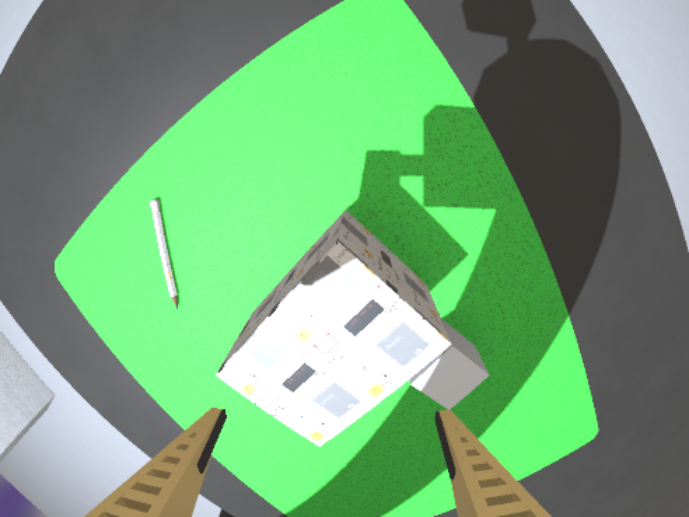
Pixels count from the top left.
[INFO] farthest of the cube seen at (451,371) and the box seen at (335,335): The cube.
[INFO] camera-to-pencil seen at (164,251) distance: 10 inches.
[INFO] less depth (the spot at (674,39) vs the spot at (398,447)): The spot at (398,447).
[INFO] distance the box seen at (335,335) to the pencil seen at (164,251): 7 inches.
[INFO] distance camera to the spot at (115,294): 11 inches.
[INFO] d(the spot at (674,39), the cube seen at (451,371)): 66 inches.
[INFO] the spot at (86,433) vs the spot at (609,381) nearer: The spot at (609,381).
